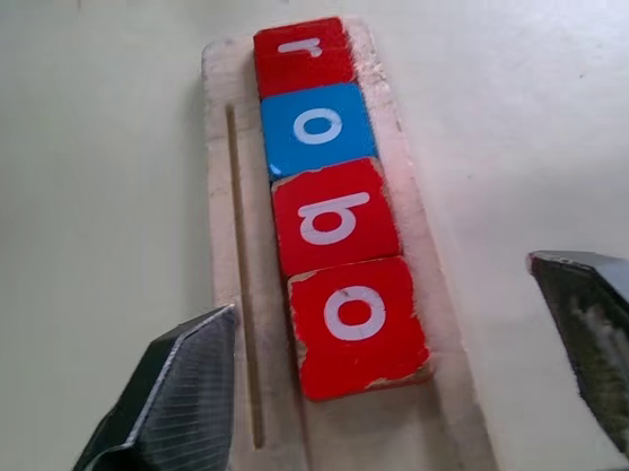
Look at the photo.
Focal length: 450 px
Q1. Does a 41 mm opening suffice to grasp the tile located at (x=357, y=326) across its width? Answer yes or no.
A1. yes

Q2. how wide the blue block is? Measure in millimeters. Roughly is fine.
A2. 31 mm wide.

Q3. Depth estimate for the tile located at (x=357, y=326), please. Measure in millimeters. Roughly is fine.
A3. Around 104 mm.

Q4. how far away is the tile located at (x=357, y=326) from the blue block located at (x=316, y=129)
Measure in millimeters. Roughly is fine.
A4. Roughly 61 mm.

